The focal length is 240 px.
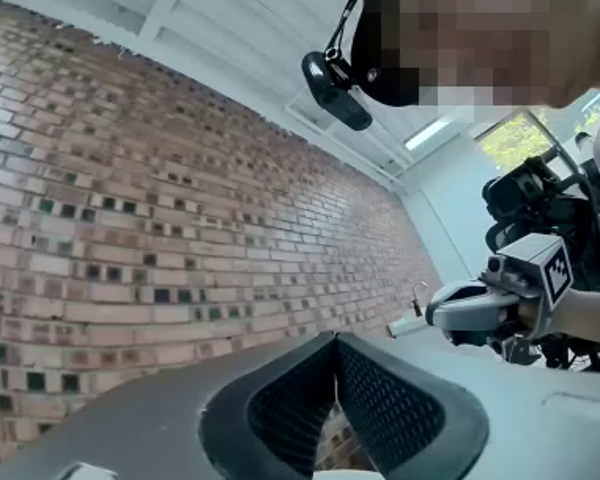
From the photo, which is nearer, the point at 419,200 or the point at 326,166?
the point at 326,166

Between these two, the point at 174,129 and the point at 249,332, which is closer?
the point at 249,332

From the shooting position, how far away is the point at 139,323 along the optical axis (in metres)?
0.633

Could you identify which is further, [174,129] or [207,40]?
[207,40]

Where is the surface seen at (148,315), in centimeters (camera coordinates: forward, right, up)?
(66.1, -45.6, -23.7)

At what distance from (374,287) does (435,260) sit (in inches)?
77.20

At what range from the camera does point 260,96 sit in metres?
1.581

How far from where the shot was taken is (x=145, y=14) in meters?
1.014

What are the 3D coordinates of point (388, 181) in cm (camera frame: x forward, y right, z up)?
(314.1, 124.7, 81.3)

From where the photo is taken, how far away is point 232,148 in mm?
1247

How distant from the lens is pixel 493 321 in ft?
0.682

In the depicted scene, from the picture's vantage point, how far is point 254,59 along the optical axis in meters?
1.487

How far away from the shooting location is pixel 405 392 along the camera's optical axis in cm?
6.8

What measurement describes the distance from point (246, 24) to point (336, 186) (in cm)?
144.9

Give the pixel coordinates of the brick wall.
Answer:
(52,195)

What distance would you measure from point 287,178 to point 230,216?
59.4cm

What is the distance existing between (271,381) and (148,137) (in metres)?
1.144

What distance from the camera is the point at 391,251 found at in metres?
2.196
